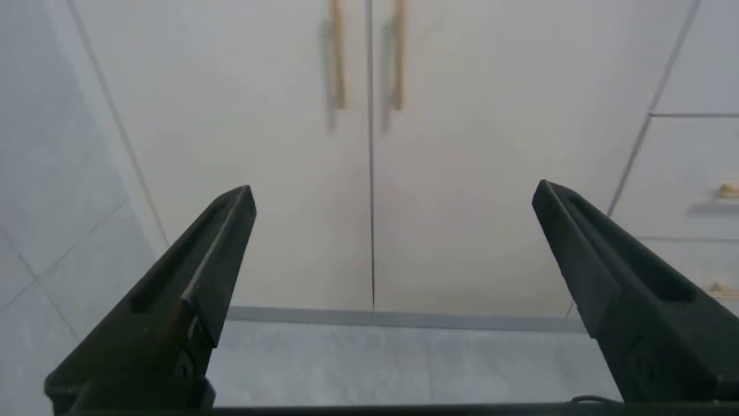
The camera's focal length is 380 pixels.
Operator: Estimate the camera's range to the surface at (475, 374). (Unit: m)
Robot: Approx. 0.781 m.
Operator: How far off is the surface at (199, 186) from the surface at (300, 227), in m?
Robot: Approx. 0.175 m.
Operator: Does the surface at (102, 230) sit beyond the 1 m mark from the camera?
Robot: No.
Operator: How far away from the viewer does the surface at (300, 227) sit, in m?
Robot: Approx. 0.651 m.
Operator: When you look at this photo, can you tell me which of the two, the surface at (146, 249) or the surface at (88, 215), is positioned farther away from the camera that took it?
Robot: The surface at (146, 249).
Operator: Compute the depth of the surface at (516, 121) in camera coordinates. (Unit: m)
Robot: Approx. 0.538 m.
